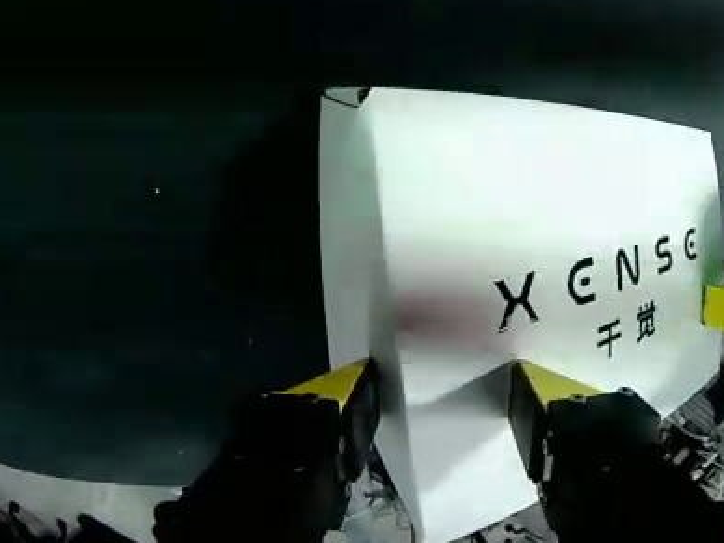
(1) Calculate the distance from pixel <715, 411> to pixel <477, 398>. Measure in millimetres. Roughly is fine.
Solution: 1466
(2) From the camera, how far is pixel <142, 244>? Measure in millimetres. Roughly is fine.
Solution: 139
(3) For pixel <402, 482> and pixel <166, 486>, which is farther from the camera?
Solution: pixel <166, 486>
